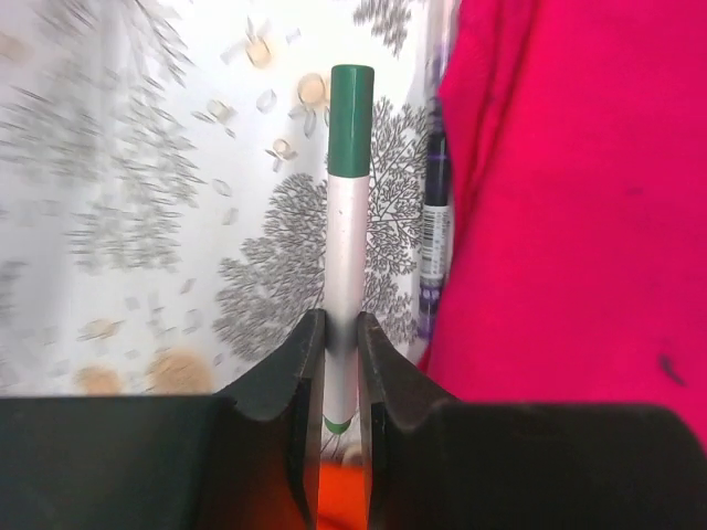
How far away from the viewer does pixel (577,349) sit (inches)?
~7 in

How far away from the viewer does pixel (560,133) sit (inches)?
~6 in

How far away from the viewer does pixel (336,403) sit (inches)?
~6 in

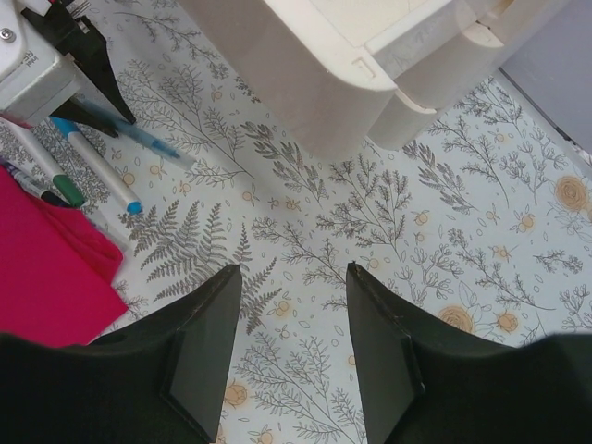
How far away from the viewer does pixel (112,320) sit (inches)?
~12 in

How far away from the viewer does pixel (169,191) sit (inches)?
~13 in

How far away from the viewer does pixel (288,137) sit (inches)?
~14 in

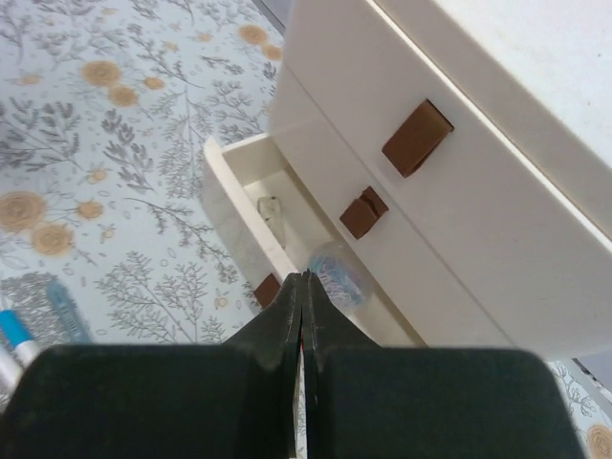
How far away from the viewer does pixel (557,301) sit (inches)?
~7 in

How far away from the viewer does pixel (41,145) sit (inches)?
~14 in

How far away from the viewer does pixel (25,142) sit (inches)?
~14 in

